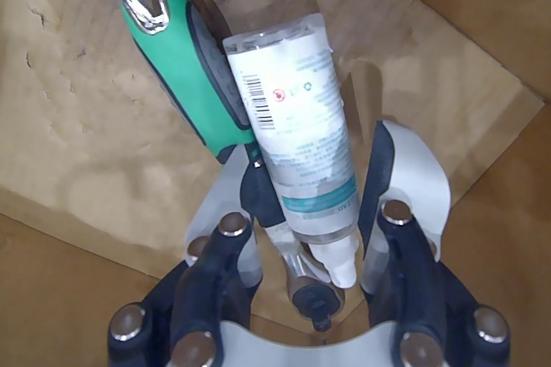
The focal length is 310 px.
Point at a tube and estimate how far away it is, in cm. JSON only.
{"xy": [292, 96], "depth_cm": 11.5}
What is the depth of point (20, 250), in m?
0.170
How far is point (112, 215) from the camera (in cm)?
18.0
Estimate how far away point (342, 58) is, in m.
0.145
